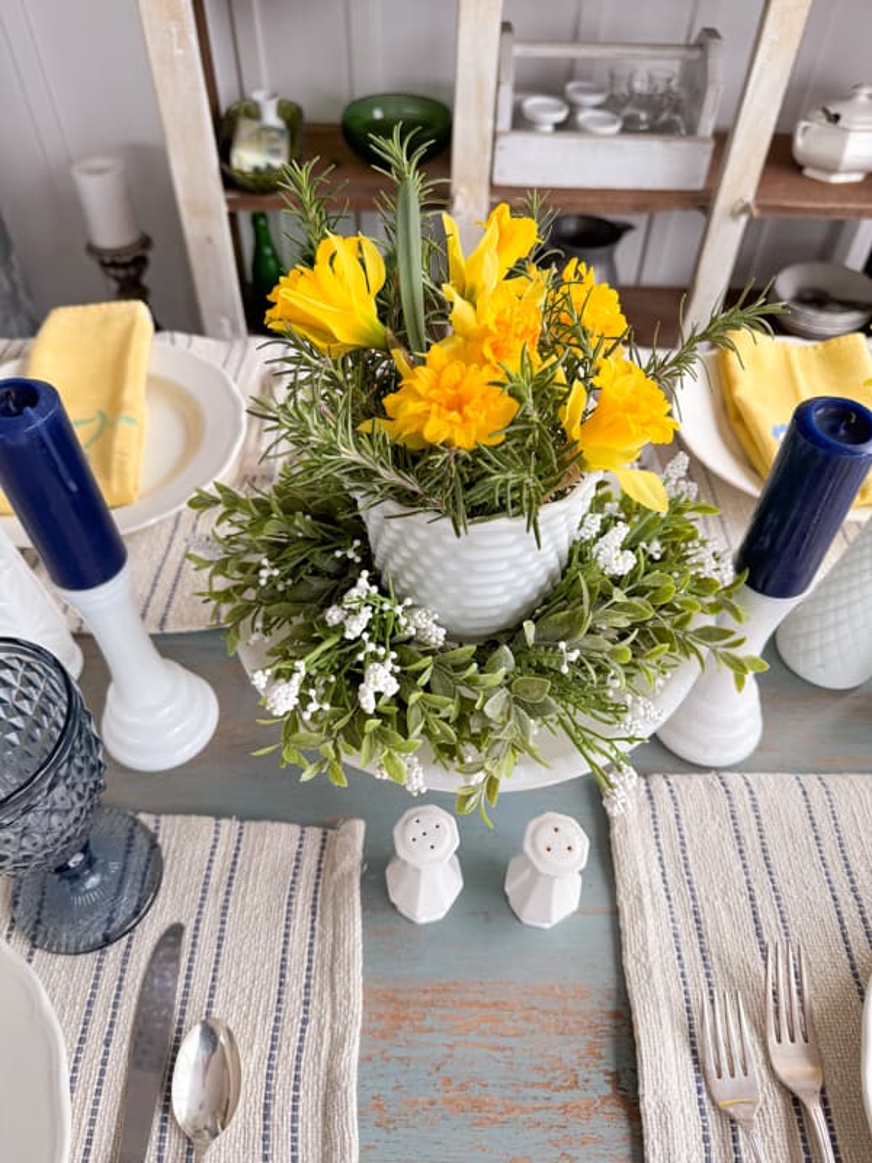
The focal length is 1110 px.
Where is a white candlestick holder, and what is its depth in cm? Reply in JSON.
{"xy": [143, 685], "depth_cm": 79.1}
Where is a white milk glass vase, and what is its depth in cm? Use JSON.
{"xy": [474, 560], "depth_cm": 62.6}
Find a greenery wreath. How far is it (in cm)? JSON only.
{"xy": [445, 685], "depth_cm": 66.5}
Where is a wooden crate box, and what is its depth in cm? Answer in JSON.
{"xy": [618, 149], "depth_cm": 129.0}
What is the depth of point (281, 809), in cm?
78.5
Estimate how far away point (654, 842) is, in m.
0.761
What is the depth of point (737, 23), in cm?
142.1
